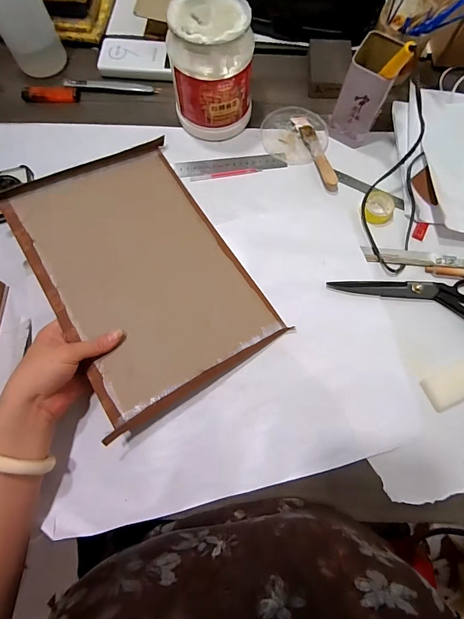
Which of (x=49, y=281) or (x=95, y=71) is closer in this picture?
(x=49, y=281)

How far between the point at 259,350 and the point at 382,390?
6.19 inches

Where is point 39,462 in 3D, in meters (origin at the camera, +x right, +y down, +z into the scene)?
(-0.188, 0.149, 0.337)

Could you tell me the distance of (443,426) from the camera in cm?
39.7

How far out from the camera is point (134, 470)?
385mm

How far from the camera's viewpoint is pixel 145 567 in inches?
9.61

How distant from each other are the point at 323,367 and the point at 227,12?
0.473 m

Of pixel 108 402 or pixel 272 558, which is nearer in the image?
pixel 272 558

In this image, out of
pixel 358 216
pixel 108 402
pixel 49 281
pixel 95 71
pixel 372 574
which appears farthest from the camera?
pixel 95 71

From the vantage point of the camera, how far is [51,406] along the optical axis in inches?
13.76

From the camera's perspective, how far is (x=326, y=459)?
1.279ft

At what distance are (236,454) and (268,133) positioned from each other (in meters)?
0.463

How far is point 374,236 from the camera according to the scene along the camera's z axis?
47.2cm

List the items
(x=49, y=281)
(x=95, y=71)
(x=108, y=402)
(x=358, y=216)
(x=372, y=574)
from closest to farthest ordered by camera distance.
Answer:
(x=372, y=574) < (x=108, y=402) < (x=49, y=281) < (x=358, y=216) < (x=95, y=71)

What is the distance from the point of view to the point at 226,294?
438 mm

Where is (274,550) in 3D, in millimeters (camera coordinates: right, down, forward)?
(31, 173, 245)

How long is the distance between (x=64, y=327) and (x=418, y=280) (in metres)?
0.455

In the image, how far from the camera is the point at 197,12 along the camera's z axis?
44.4 cm

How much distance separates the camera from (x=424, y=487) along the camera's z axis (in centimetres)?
37.7

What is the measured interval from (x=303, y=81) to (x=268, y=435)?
0.565m

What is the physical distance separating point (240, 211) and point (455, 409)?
1.231 ft

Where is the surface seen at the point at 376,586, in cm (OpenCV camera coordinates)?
(9.1, 17.3, 21.2)

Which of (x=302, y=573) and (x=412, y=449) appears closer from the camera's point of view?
(x=302, y=573)
